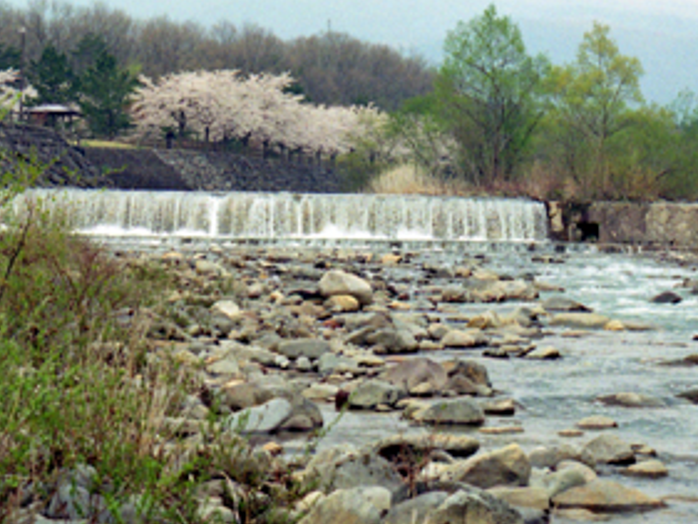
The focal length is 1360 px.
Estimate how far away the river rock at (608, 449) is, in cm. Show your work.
Edges: (580, 454), (635, 451)
Real size: about 34.7 cm
Size in the image = sqrt((635 - 580)^2 + (454 - 451)^2) = 55 px
Distance = focal length * real size / size in the image = 1360 * 34.7 / 55 = 858.0 cm
